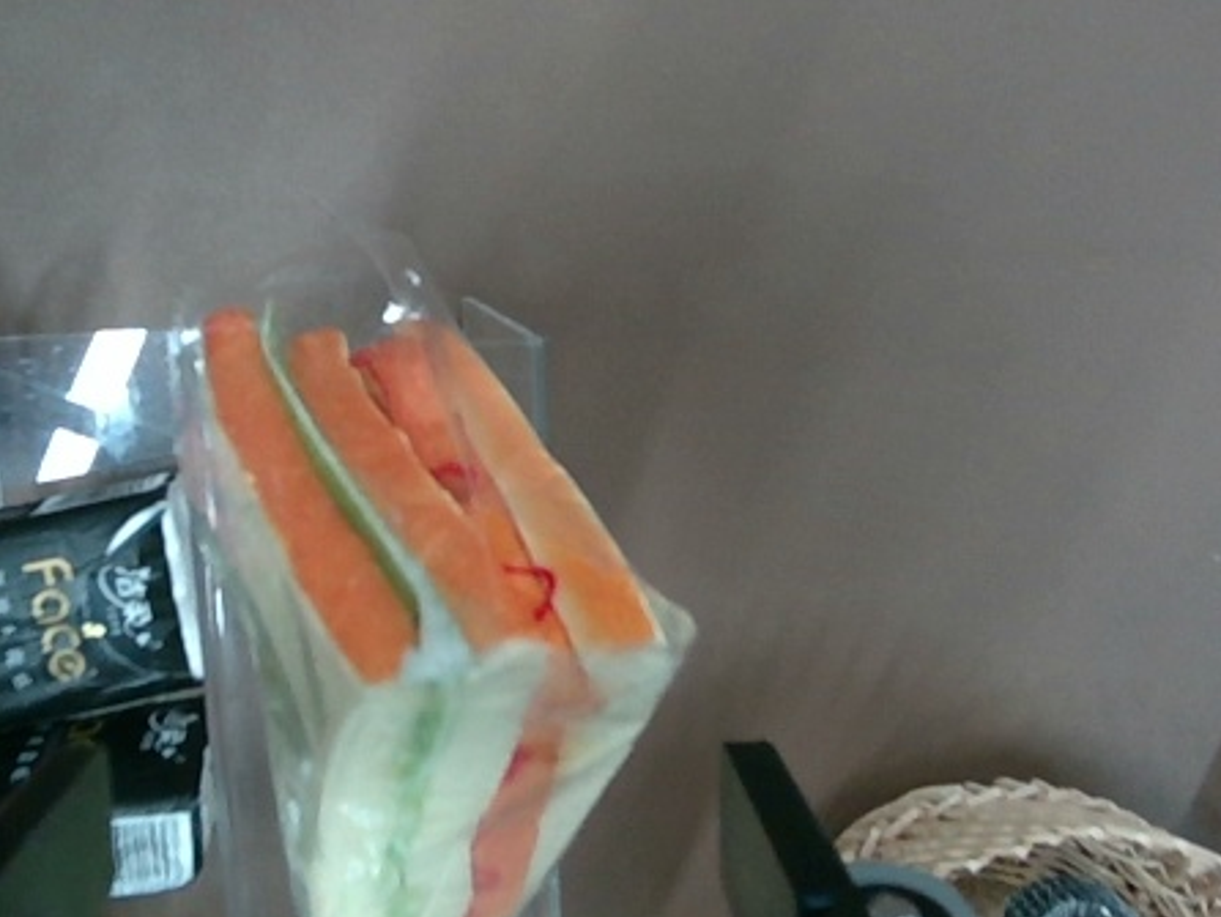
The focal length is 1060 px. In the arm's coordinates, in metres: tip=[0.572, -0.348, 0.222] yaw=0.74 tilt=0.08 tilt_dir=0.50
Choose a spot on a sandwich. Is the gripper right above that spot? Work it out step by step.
Sandwich: pixel (414, 639)
Where the gripper would land: (424, 754)
Gap right in the picture ≈ 0.000 m
Gap up in the picture ≈ 0.026 m
Picture right, in the arm's axes = (cos(yaw), sin(yaw)) = (cos(0.74), sin(0.74)) = (0.738, 0.674)
Picture up, in the arm's axes = (-sin(yaw), cos(yaw)) = (-0.674, 0.738)
Move = gap right × picture right + gap up × picture up = 0.000 × (0.738, 0.674) + 0.026 × (-0.674, 0.738) = (-0.018, 0.019) m
Target = tip + move = (0.572, -0.348) + (-0.018, 0.019) = (0.554, -0.329) m
Distance to move = √((-0.018)² + 0.019²) = 0.026 m
Lined up (within 0.02 m)? 0.026 ≥ 0.02, so no
